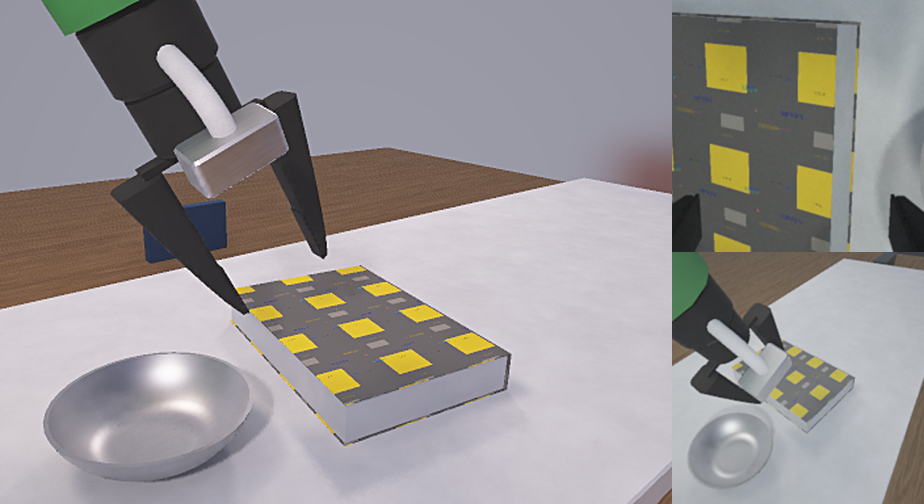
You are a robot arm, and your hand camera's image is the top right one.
From where this photo was taken, how far away is the book located at (x=754, y=166) in meters? Use a full sentence.
Seen from the camera, the book located at (x=754, y=166) lies at a depth of 0.243 m.
From where this photo was taken, how far away is pixel (x=814, y=209) in meters? Use a full sentence.
Seen from the camera, pixel (x=814, y=209) lies at a depth of 0.228 m.
From where this photo was taken, how far away is pixel (x=696, y=134) in meters? Use a full sentence.
Seen from the camera, pixel (x=696, y=134) lies at a depth of 0.261 m.
